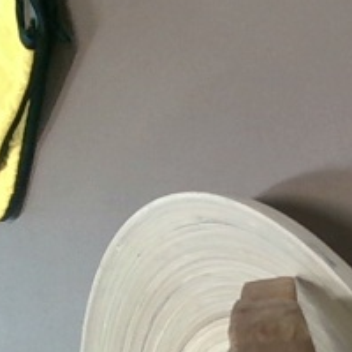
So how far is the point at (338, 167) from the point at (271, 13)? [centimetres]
A string stretched from the point at (338, 167) to the point at (271, 13) would measure 8.1 centimetres.
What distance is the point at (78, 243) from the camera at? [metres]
From the lens, the point at (78, 243) is about 0.520 metres away.
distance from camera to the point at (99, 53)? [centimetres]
In camera coordinates, the point at (99, 53) has a depth of 46.8 centimetres.
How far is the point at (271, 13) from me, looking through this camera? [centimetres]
Seen from the camera, the point at (271, 13) lies at a depth of 31.5 centimetres.
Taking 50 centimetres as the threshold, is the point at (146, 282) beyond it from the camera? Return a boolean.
false
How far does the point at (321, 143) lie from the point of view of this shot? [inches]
Seen from the camera, the point at (321, 143) lies at a depth of 11.4 inches.
